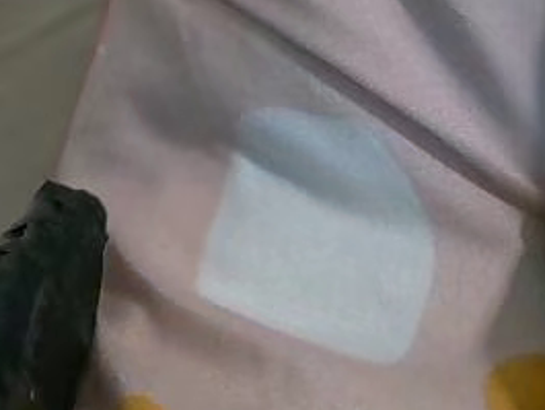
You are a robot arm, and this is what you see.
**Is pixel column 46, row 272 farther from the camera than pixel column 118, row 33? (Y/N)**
N

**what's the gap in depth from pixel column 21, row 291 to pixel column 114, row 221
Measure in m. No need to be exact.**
around 0.02 m

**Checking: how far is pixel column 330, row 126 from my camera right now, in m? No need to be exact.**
around 0.10 m

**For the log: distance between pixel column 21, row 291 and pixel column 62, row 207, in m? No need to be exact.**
around 0.02 m

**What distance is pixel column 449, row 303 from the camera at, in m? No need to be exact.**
around 0.10 m

